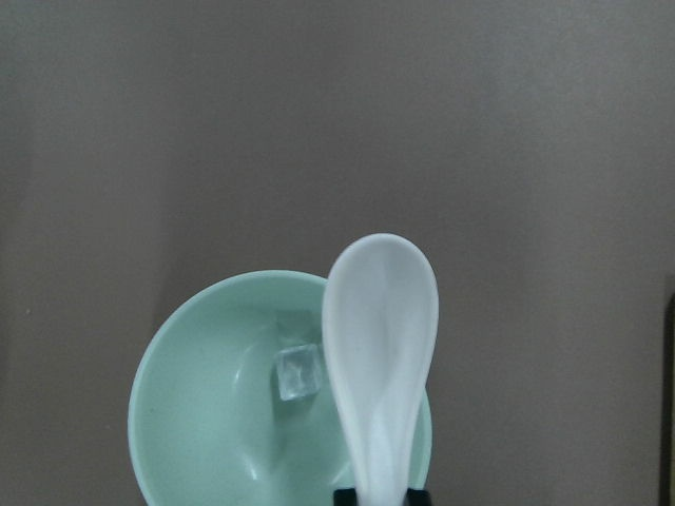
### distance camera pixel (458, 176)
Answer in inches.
10.5 in

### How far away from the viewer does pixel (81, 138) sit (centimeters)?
30.0 cm

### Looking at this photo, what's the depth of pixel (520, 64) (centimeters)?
26.9 cm

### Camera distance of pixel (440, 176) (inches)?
10.6 in

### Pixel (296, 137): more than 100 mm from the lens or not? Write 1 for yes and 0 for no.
1

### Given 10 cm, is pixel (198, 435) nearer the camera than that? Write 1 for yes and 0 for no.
0

